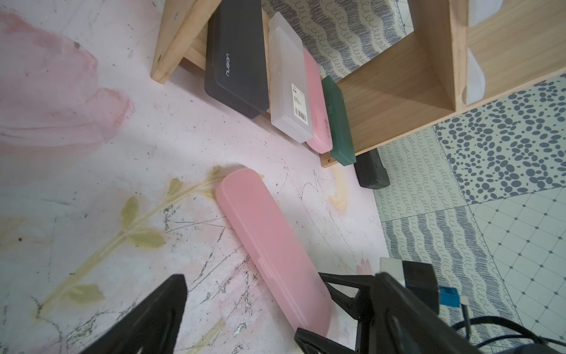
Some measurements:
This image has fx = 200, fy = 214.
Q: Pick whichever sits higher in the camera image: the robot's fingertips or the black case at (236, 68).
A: The black case at (236, 68)
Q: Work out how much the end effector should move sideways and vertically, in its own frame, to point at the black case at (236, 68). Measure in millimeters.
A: Left 43 mm; up 85 mm
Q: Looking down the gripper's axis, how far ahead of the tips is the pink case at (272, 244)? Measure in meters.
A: 0.121 m
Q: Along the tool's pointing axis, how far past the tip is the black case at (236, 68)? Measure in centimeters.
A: 16.4 cm
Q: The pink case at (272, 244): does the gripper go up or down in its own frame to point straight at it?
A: Down
